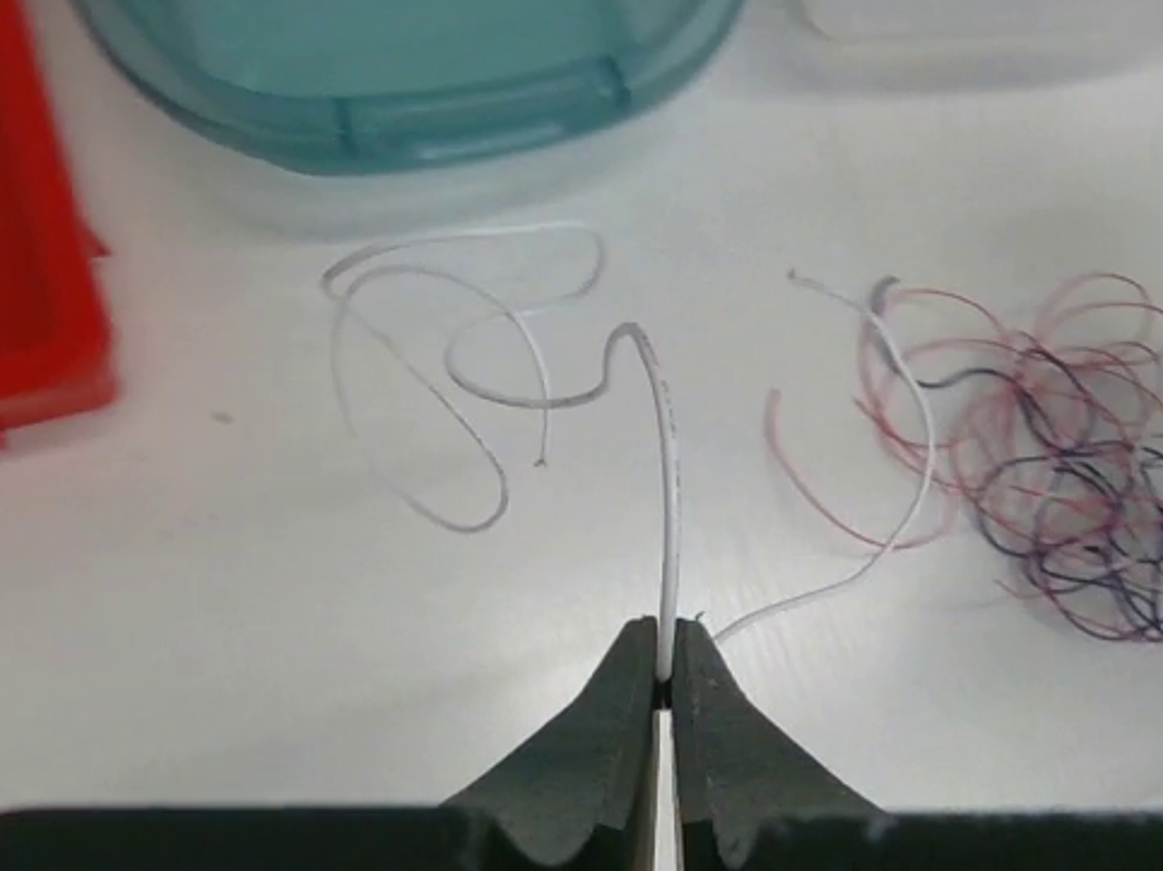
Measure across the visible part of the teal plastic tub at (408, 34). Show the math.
True span ≈ 21.3 cm
Edges: (109, 56), (709, 56)
Span in the image = 709 - 109 = 600 px
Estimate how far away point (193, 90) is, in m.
0.321
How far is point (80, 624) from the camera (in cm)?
36.3
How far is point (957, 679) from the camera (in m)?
0.421
